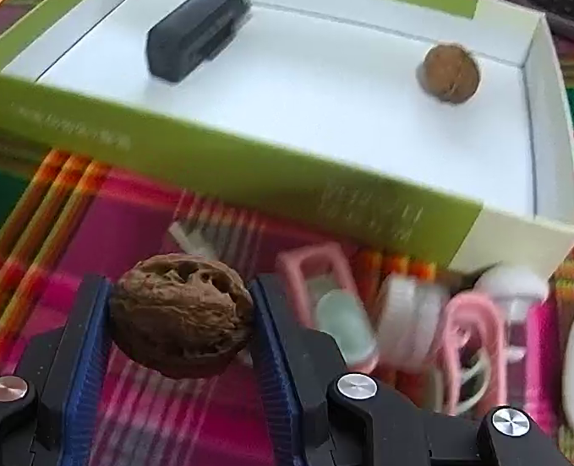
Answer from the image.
Q1. Which is at a greater distance from the camera, pixel (151, 116) or pixel (203, 455)?
A1. pixel (151, 116)

Q2. how far is pixel (151, 116) from pixel (502, 94) in real life
Use cm. Leave out the unit.
A2. 17.5

Q3. Can you tell how much farther the camera is from pixel (258, 205) than from pixel (446, 203)? Use cm. Leave out the unit.
A3. 3.0

Q4. From where this photo was taken, how far away is pixel (348, 5)? Use cm. Leave out the unit.
A4. 26.1

Q5. how far away is pixel (104, 14) from the camera in this shot
Use cm. Leave out the unit.
A5. 26.1

Q6. Give me the depth of pixel (502, 94). Use cm. Leave out the unit.
A6. 24.1

